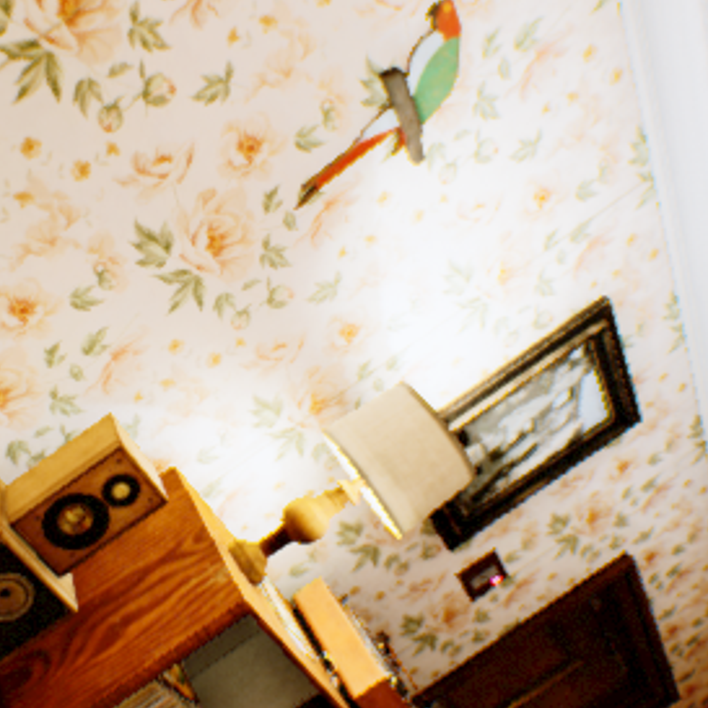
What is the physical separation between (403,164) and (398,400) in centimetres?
75

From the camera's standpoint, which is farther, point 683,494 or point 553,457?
point 683,494

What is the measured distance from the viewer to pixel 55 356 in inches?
95.4

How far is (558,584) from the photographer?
4.44 m

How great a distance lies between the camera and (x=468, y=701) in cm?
563

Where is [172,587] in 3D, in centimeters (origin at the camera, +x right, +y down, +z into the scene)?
(-56, 71, 245)

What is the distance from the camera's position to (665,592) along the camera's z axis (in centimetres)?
497

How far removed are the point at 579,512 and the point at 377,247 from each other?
198 centimetres

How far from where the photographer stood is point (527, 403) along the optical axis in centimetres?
358

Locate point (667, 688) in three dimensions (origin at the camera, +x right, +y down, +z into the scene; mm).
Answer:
(1774, 1993, 5481)

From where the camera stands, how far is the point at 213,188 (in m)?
2.42

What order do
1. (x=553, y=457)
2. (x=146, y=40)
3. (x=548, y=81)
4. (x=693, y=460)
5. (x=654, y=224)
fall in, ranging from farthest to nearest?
(x=693, y=460)
(x=553, y=457)
(x=654, y=224)
(x=548, y=81)
(x=146, y=40)

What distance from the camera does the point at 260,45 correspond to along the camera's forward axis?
2.28m

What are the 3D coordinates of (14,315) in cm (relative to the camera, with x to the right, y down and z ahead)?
(-100, -12, 229)

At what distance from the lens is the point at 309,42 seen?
2.36 metres

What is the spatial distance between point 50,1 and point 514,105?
59.6 inches

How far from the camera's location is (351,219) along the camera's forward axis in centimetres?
272

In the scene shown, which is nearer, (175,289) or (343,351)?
(175,289)

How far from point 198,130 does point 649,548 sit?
134 inches

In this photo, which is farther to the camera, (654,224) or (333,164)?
(654,224)

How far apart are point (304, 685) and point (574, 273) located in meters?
1.80

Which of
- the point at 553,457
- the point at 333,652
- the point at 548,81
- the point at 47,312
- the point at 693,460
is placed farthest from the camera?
the point at 693,460

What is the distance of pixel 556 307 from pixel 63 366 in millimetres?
1895
